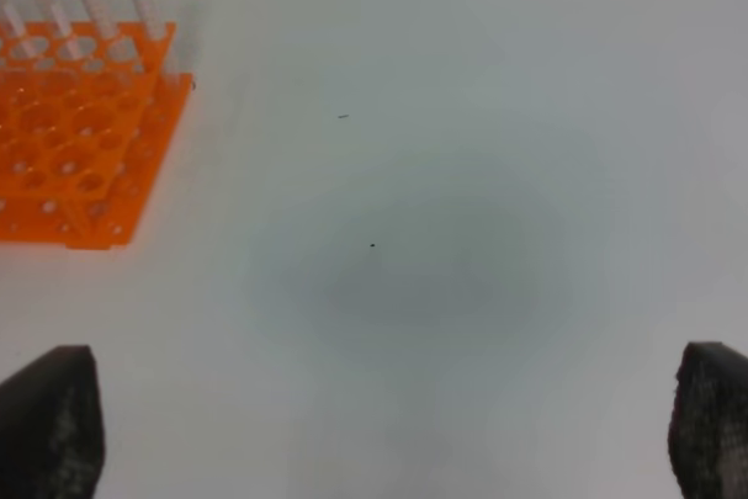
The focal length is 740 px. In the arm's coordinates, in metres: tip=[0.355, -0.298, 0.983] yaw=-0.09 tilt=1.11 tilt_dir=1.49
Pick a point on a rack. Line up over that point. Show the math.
Rack: at (53, 142)
Going straight down, the gripper lands: below the image
Gap right in the image ≈ -0.207 m
Gap up in the image ≈ 0.297 m
Image right, in the arm's axes = (cos(yaw), sin(yaw)) = (cos(-0.09), sin(-0.09)) = (0.996, -0.090)
Image up, in the arm's axes = (-sin(yaw), cos(yaw)) = (0.090, 0.996)
Move = gap right * image right + gap up * image up = -0.207 * (0.996, -0.090) + 0.297 * (0.090, 0.996) = (-0.179, 0.314) m
Goal = tip + move = (0.355, -0.298) + (-0.179, 0.314) = (0.176, 0.016) m
Distance to move = sqrt((-0.179)^2 + 0.314^2) = 0.361 m
Lined up already (within 0.02 m)? 0.361 >= 0.02, so no
